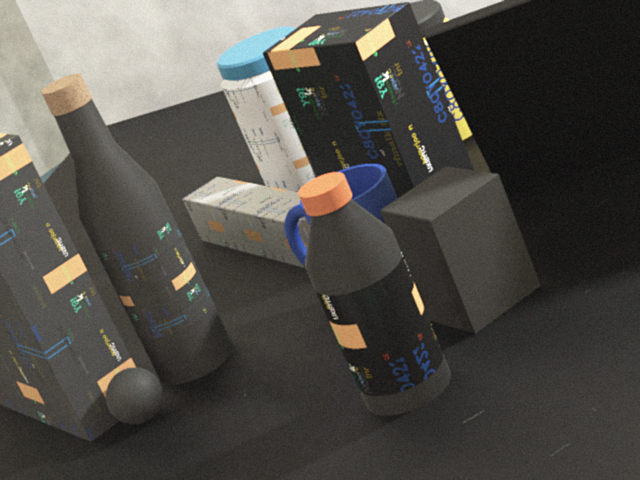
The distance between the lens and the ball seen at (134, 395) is 108cm.
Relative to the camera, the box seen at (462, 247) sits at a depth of 101cm.
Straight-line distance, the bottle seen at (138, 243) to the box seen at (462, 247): 23cm.
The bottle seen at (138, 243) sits 109cm from the camera.
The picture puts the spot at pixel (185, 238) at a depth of 140cm.
